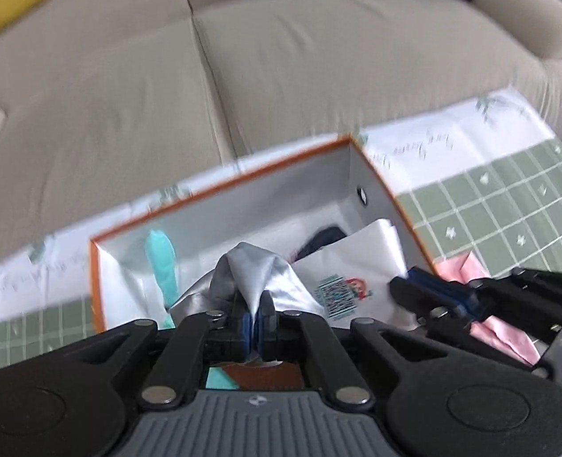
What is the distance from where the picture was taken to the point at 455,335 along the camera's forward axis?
0.11m

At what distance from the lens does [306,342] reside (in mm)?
85

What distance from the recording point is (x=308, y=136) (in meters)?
0.47

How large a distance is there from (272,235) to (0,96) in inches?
42.41

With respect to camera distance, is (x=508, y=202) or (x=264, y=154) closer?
(x=508, y=202)

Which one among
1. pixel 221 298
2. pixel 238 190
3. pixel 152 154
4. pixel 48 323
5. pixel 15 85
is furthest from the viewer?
pixel 15 85

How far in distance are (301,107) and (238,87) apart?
0.416ft

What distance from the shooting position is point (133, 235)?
316 millimetres

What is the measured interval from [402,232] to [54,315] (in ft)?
1.51

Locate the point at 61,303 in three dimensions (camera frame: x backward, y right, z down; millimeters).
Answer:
(-392, -314, 111)

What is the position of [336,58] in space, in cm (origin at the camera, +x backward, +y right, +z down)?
(-52.5, 10.4, -29.9)

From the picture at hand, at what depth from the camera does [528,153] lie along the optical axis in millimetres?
389

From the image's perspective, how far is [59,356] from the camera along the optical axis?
61 millimetres

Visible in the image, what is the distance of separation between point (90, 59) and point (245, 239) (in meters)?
0.77

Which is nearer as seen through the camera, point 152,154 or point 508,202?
point 508,202

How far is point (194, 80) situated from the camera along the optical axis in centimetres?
57.2

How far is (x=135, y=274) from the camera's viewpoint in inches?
14.62

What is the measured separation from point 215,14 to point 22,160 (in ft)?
1.93

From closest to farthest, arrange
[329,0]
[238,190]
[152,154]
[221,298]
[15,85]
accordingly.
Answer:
1. [221,298]
2. [238,190]
3. [152,154]
4. [329,0]
5. [15,85]

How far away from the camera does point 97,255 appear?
300 millimetres

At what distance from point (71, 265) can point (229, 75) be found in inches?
16.73

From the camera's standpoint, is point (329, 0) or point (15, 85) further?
point (15, 85)

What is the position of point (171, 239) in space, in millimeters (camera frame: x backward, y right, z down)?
(-347, -119, 13)
